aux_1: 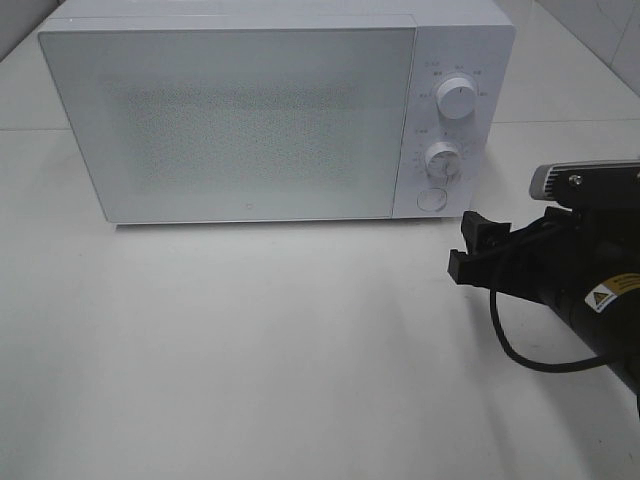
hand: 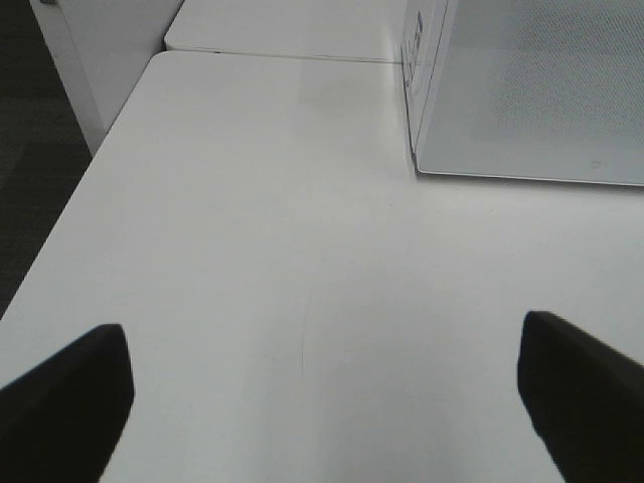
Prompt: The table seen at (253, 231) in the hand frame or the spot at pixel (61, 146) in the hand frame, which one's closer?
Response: table seen at (253, 231) in the hand frame

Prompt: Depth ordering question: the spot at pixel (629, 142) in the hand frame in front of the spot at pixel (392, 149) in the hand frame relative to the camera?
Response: yes

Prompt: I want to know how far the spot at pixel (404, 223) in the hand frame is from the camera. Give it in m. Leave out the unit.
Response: 0.477

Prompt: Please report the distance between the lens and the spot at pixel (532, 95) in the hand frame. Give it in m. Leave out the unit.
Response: 0.432

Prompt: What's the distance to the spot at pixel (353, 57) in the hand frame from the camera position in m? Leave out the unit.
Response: 0.681

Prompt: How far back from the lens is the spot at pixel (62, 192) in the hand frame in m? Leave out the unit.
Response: 1.390

